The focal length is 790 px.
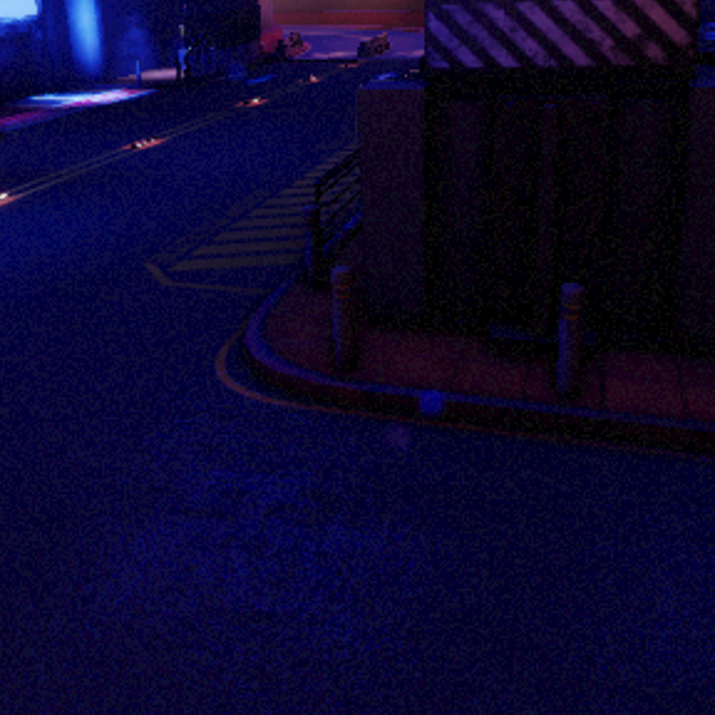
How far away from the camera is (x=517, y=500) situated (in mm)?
6657

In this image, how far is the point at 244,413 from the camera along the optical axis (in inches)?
313

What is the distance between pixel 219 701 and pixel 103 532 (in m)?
1.90

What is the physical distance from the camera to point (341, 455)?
7.26 metres

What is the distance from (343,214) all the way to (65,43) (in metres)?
26.6

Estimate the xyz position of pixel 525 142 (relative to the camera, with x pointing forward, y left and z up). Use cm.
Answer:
(800, -171, 224)

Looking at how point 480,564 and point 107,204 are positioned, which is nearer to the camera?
point 480,564

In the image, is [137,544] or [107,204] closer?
[137,544]

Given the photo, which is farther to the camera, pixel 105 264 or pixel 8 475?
pixel 105 264

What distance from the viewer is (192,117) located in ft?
80.7

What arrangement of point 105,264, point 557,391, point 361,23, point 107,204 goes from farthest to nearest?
1. point 361,23
2. point 107,204
3. point 105,264
4. point 557,391

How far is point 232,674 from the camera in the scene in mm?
5219

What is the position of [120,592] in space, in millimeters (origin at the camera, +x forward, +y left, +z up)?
(5838, 1666, -1568)

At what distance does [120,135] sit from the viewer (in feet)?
72.8

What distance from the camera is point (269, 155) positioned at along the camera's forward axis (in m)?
18.9

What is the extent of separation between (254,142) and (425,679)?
56.8 ft

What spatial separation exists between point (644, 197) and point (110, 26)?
107 feet

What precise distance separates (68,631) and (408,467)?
292 cm

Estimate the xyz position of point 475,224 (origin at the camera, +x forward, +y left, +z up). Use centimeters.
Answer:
(862, -127, 150)

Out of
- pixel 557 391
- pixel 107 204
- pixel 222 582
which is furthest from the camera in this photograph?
pixel 107 204

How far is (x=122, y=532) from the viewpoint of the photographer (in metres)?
6.40

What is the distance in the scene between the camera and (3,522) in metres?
6.53

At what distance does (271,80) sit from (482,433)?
95.3ft
